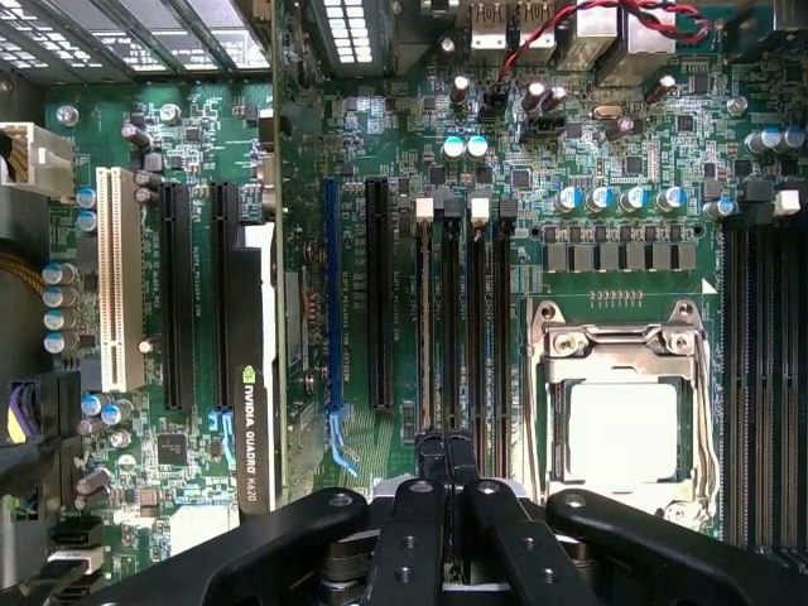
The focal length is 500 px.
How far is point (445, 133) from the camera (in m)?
0.202
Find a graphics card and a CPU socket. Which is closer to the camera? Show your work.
Graphics card: pixel (253, 378), depth ≈ 13.3 cm
CPU socket: pixel (620, 423), depth ≈ 19.7 cm
Comparison: 13.3 < 19.7
Closer: graphics card
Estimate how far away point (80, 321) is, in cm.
20.2
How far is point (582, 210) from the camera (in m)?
0.202
